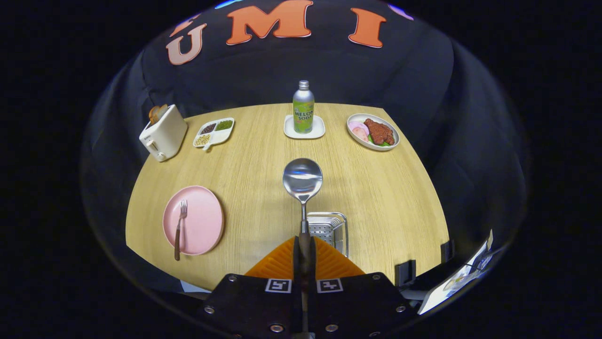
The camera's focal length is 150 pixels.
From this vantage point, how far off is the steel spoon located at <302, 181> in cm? 16 cm
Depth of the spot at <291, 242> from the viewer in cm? 13 cm
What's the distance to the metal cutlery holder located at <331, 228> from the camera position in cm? 30 cm
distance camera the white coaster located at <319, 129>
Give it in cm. 49 cm
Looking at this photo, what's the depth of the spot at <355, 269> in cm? 8 cm
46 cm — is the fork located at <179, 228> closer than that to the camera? yep
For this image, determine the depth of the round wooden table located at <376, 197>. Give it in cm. 35 cm
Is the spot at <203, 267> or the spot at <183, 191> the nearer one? the spot at <203, 267>
